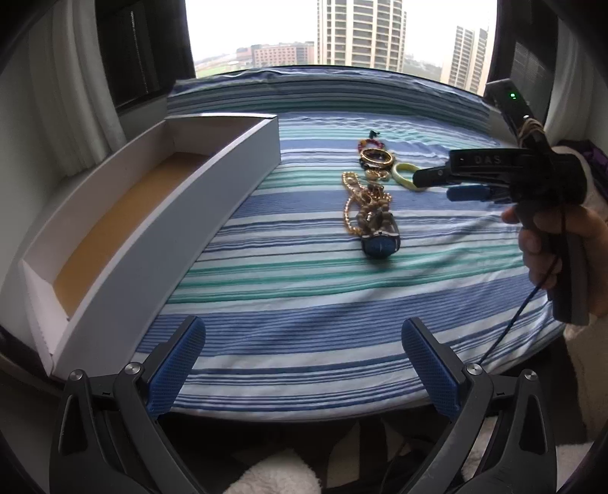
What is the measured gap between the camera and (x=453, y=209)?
13.81 inches

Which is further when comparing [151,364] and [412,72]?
[412,72]

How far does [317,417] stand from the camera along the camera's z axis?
0.18m

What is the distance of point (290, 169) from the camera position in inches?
16.48

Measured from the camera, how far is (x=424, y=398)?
0.19 meters

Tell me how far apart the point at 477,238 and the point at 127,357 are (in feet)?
1.74

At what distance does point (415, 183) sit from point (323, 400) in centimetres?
22.4

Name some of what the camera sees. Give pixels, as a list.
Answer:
- wide window [342, 34]

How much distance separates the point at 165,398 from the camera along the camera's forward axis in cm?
6.7

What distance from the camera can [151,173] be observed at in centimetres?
44.4

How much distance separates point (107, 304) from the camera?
6.60 inches

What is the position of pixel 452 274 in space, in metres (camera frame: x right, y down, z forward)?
(0.204, 0.031, 0.271)

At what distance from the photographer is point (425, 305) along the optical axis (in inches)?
9.78

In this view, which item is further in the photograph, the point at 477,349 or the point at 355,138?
the point at 355,138

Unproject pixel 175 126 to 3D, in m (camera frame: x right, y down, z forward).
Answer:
(-0.296, -0.293, 0.432)

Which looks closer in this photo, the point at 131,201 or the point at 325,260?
the point at 325,260

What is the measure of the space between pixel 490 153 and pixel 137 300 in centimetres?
35.3

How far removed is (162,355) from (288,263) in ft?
0.72
